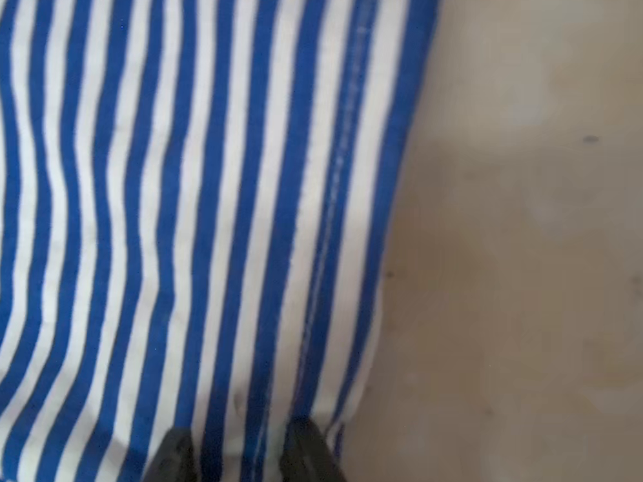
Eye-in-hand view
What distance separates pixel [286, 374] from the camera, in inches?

3.9

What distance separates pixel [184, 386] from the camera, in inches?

3.9

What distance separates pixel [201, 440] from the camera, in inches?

3.9

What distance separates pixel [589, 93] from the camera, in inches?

3.8

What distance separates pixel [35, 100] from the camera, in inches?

3.8

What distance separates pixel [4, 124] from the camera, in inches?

3.8

